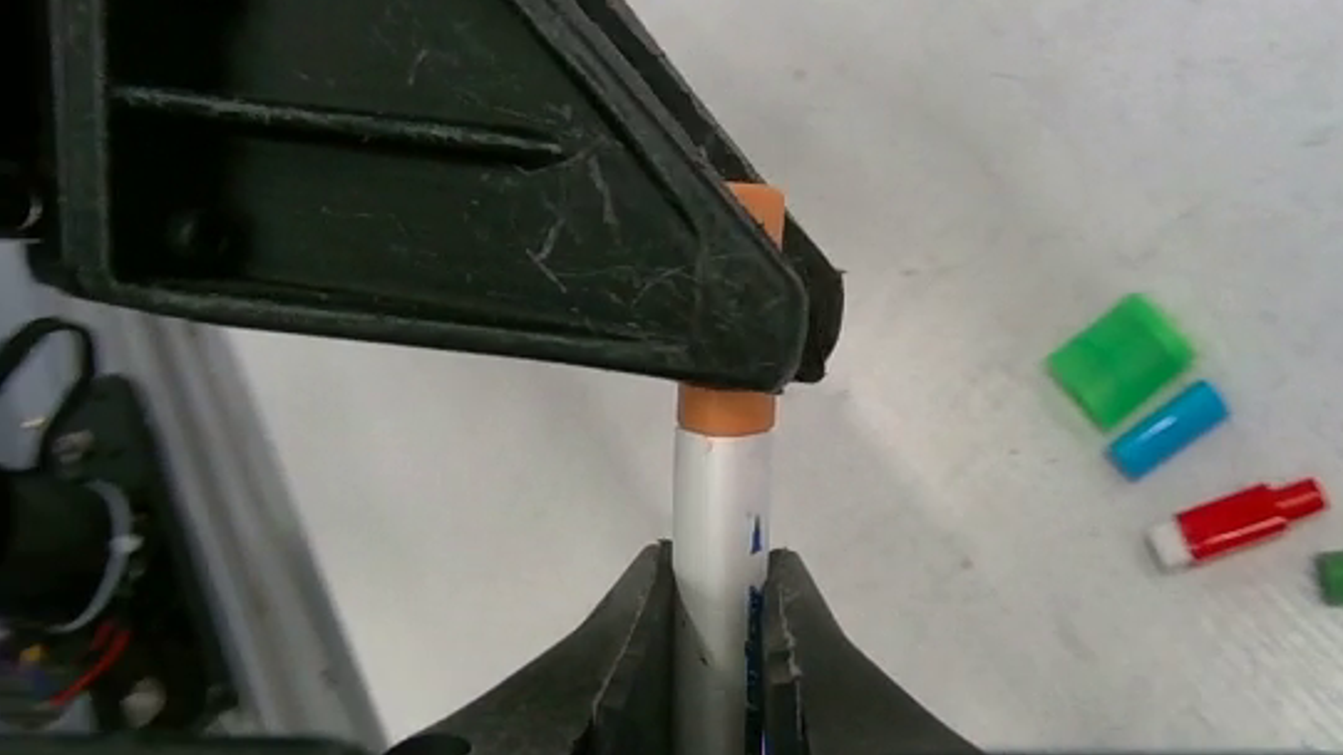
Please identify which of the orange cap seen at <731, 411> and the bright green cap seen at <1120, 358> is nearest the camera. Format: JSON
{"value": "orange cap"}
